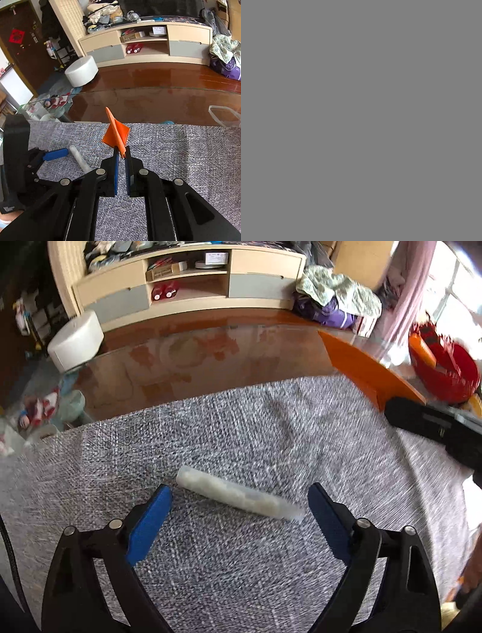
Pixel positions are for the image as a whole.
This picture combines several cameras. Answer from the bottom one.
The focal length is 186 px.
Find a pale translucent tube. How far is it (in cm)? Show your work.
Position in the image: (238, 495)
Edges: (236, 508), (243, 485)
Size in the image = sqrt((243 - 236)**2 + (508 - 485)**2) = 24 px
True size ~ 1.6 cm
Depth = focal length * true size / size in the image = 186 * 1.6 / 24 = 12.4 cm
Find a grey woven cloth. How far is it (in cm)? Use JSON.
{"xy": [211, 437], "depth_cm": 13.5}
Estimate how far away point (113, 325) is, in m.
0.85
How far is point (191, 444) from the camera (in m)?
0.13
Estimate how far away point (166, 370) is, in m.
0.17
